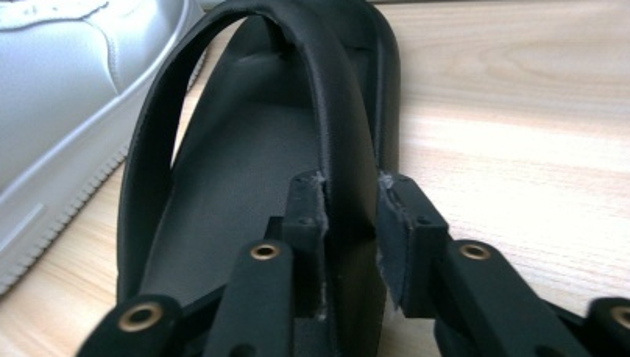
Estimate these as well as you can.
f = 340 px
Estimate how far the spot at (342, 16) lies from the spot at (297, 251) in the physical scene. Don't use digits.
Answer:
seventeen centimetres
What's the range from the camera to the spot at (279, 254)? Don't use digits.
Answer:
seven centimetres
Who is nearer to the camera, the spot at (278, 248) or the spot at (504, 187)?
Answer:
the spot at (278, 248)
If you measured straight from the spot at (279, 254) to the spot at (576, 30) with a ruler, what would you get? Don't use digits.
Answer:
twenty centimetres
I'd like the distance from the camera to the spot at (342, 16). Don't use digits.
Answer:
nineteen centimetres
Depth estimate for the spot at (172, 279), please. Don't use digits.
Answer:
fifteen centimetres
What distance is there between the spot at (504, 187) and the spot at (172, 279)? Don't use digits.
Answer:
fifteen centimetres
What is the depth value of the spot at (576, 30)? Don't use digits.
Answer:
seventeen centimetres
